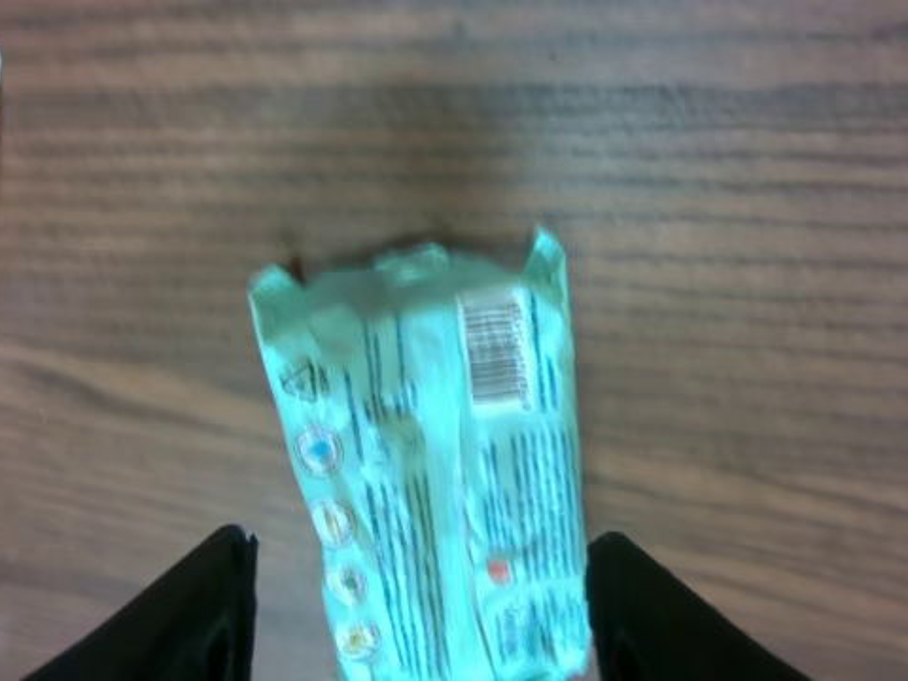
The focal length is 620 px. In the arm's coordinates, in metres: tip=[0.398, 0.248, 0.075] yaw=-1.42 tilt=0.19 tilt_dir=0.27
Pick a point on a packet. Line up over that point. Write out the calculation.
Packet: pixel (424, 417)
Going straight down, the gripper lands at: (442, 433)
Gap right in the picture ~ -0.004 m
Gap up in the picture ~ 0.004 m
Picture right, in the arm's axes = (cos(yaw), sin(yaw)) = (cos(-1.42), sin(-1.42)) = (0.150, -0.989)
Picture up, in the arm's axes = (-sin(yaw), cos(yaw)) = (0.989, 0.150)
Move = gap right * picture right + gap up * picture up = -0.004 * (0.150, -0.989) + 0.004 * (0.989, 0.150) = (0.003, 0.005) m
Target = tip + move = (0.398, 0.248) + (0.003, 0.005) = (0.401, 0.253) m
Length of the move = sqrt(0.003**2 + 0.005**2) = 0.006 m
Already lined up (within 0.02 m)? 0.006 < 0.02, so yes
